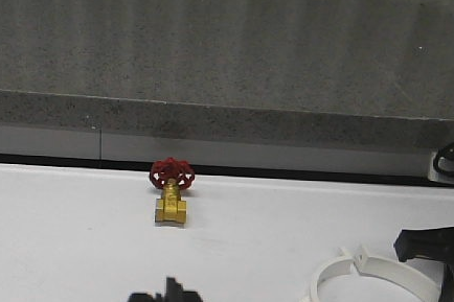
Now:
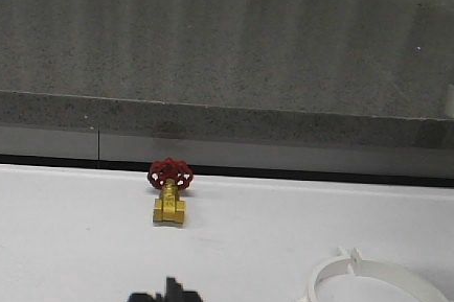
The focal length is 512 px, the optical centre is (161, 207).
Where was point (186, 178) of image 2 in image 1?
[188, 177]
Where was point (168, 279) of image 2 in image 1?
[169, 279]
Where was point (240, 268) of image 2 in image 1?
[241, 268]
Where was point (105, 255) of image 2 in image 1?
[106, 255]
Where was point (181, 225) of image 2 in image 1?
[182, 225]
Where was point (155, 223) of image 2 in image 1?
[156, 223]
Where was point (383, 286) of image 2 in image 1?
[385, 287]
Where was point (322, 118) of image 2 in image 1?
[324, 118]
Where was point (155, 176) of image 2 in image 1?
[156, 175]
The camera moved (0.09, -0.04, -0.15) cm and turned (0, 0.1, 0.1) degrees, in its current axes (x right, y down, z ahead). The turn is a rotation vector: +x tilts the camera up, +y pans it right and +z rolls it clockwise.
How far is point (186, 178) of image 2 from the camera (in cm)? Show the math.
Same point in image 1: (188, 177)
Lens distortion: small
Without the rotation = (188, 177) rotated by (0, -0.1, -0.1) degrees = (187, 177)
Shift in x = 187 - 186 = 1 px, too small to triangulate
Depth by eye ≈ 58.9 cm
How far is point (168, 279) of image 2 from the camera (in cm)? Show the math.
Same point in image 1: (169, 279)
Lens distortion: small
Without the rotation = (169, 279) rotated by (0, -0.1, -0.1) degrees = (168, 279)
Shift in x = 168 - 168 = 0 px, too small to triangulate
Depth by eye ≈ 47.8 cm
